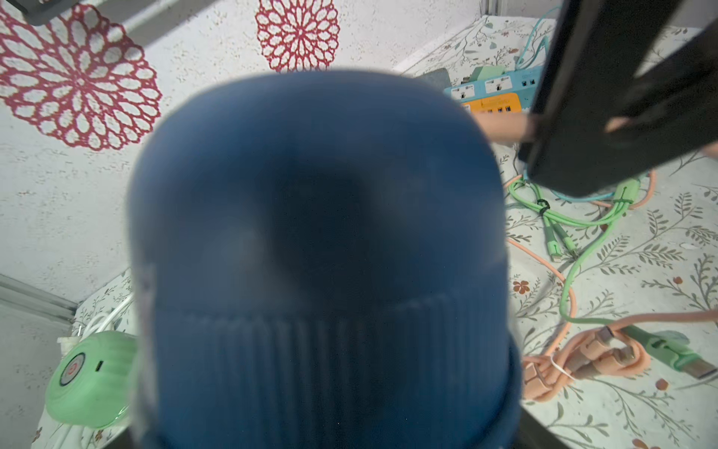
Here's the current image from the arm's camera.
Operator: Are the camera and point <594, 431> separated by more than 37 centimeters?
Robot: nope
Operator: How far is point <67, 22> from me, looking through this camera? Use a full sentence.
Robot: Point <67, 22> lies at roughly 34.5 centimeters from the camera.
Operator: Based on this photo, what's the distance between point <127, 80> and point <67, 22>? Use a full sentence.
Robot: The distance of point <127, 80> from point <67, 22> is about 8.1 centimeters.
